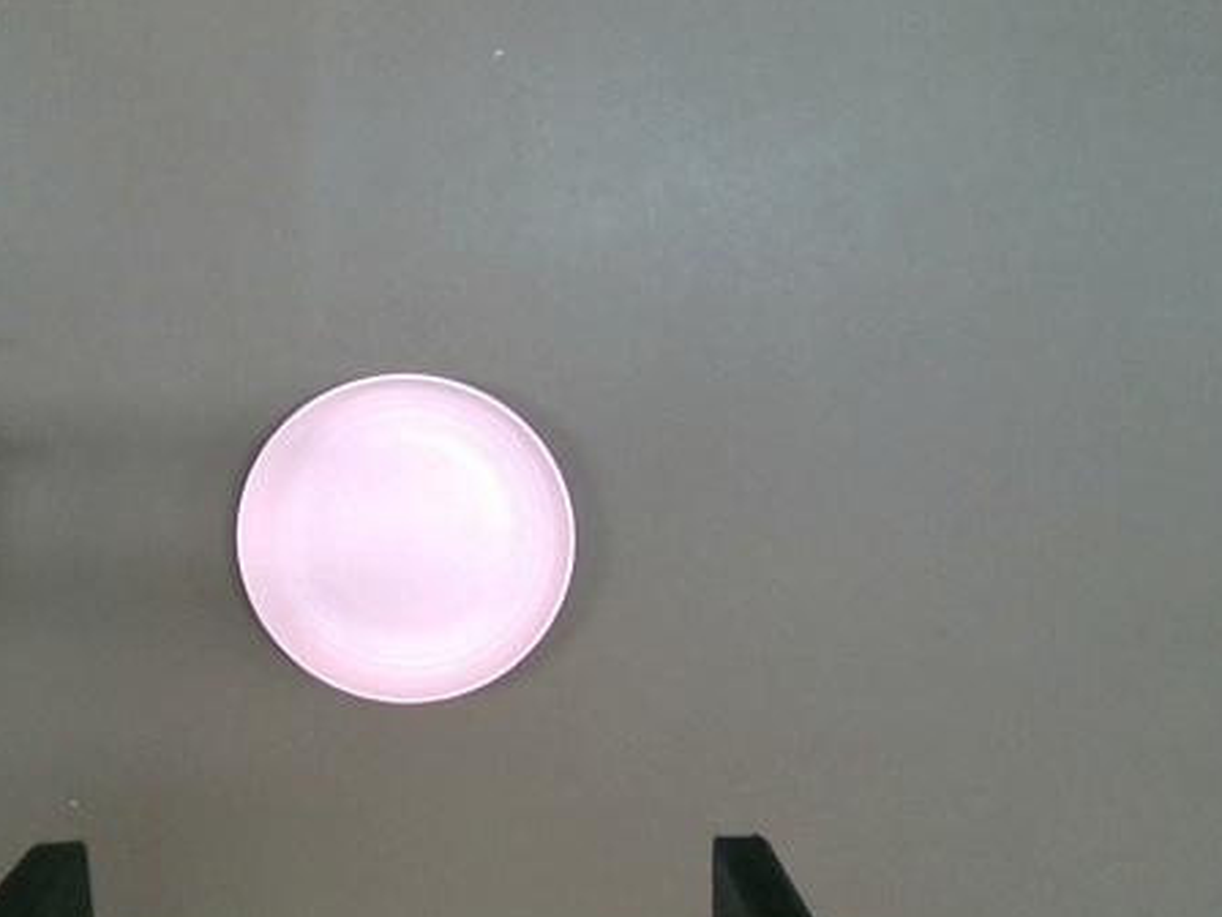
true width of the pink plate @ [405, 536]: 19.9 cm.
